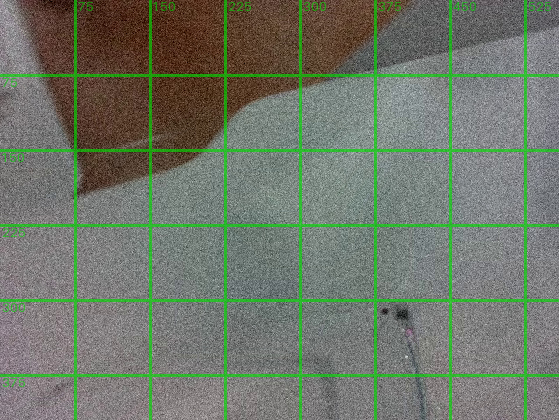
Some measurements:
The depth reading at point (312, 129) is 27.7cm.
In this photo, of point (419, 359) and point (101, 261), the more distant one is point (419, 359).
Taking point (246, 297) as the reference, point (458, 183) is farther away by 6.9cm.
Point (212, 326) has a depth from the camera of 24.1cm.
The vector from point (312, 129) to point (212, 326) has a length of 11.2cm.
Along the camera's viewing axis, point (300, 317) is 26.2cm out.
